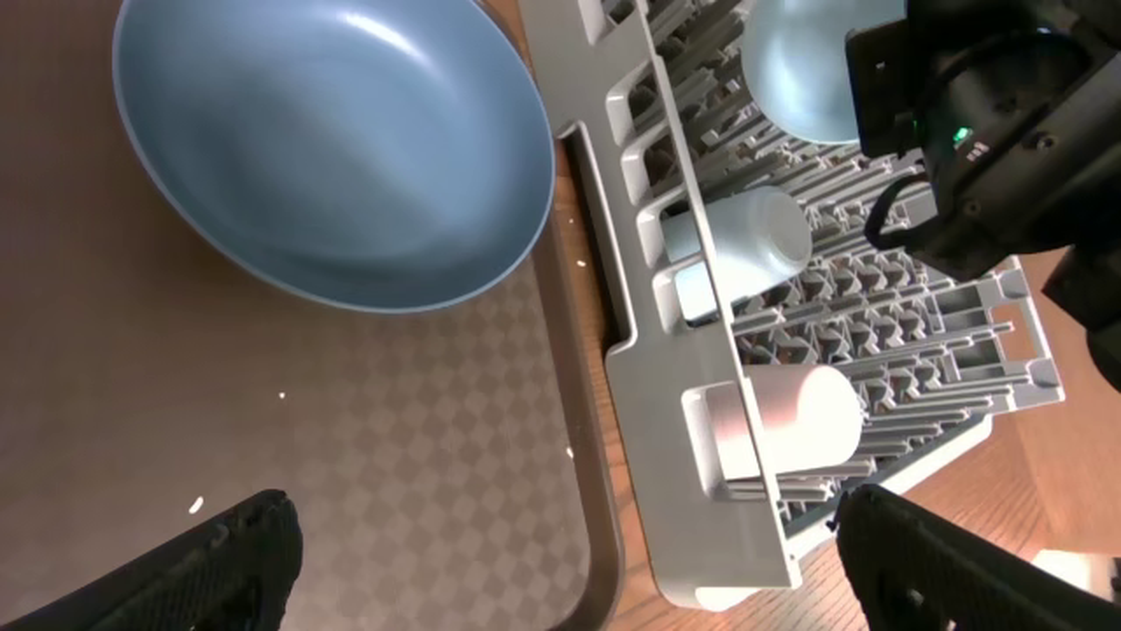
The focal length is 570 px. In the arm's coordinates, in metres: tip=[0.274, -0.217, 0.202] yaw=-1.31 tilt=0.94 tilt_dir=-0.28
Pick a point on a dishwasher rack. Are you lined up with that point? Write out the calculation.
Dishwasher rack: at (636, 60)
Going straight down, the gripper lands at: (297, 503)
Error right in the picture ≈ 0.131 m
Error up in the picture ≈ 0.248 m
Picture right, in the arm's axes = (cos(yaw), sin(yaw)) = (cos(-1.31), sin(-1.31)) = (0.258, -0.966)
Picture up, in the arm's axes = (-sin(yaw), cos(yaw)) = (0.966, 0.258)
Move = error right × picture right + error up × picture up = 0.131 × (0.258, -0.966) + 0.248 × (0.966, 0.258) = (0.273, -0.063) m
New position = tip + move = (0.274, -0.217) + (0.273, -0.063) = (0.547, -0.280) m
Length of the move = √(0.273² + (-0.063)²) = 0.280 m
Lined up (within 0.02 m)? 0.280 ≥ 0.02, so no
